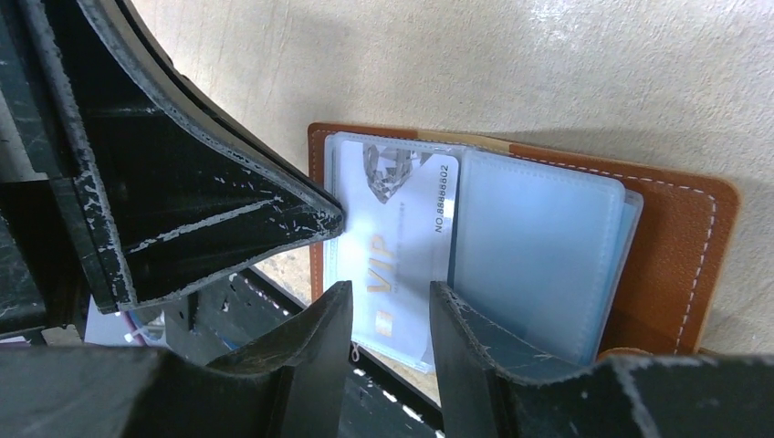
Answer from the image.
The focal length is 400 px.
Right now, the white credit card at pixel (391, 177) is 44mm from the gripper tips.
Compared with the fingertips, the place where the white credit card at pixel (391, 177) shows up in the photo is higher.
